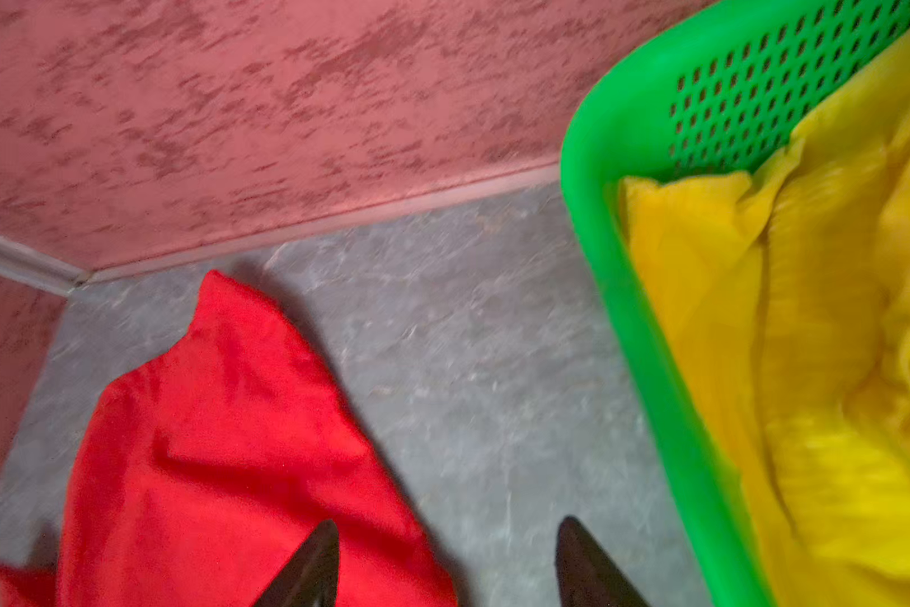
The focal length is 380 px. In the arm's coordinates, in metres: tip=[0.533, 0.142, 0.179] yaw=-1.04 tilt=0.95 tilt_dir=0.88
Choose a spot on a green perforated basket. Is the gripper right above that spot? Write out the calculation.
Green perforated basket: at (700, 103)
Going straight down, the gripper lands at: (554, 514)
Gap right in the image ≈ 0.110 m
Gap up in the image ≈ 0.186 m
Image right, in the arm's axes = (cos(yaw), sin(yaw)) = (cos(-1.04), sin(-1.04)) = (0.506, -0.862)
Image up, in the arm's axes = (-sin(yaw), cos(yaw)) = (0.862, 0.506)
Move = gap right × image right + gap up × image up = 0.110 × (0.506, -0.862) + 0.186 × (0.862, 0.506) = (0.216, -0.001) m
New position = tip + move = (0.533, 0.142) + (0.216, -0.001) = (0.749, 0.141) m
Length of the move = √(0.216² + (-0.001)²) = 0.216 m
Lined up (within 0.02 m)? 0.216 ≥ 0.02, so no
